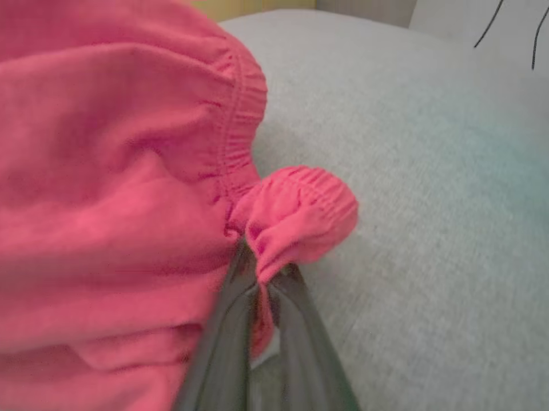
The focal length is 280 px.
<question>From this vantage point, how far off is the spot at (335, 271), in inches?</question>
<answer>4.4 inches</answer>
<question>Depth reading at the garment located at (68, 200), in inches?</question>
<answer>3.2 inches</answer>
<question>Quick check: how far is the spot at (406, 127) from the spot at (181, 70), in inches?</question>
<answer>6.0 inches</answer>
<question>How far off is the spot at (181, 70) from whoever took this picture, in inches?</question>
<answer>3.8 inches</answer>
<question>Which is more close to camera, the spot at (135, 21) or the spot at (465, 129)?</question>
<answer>The spot at (135, 21)</answer>
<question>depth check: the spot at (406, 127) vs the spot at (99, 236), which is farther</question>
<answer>The spot at (406, 127)</answer>
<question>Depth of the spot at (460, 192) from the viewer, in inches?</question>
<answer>6.2 inches</answer>
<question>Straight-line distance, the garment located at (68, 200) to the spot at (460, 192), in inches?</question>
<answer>7.2 inches</answer>
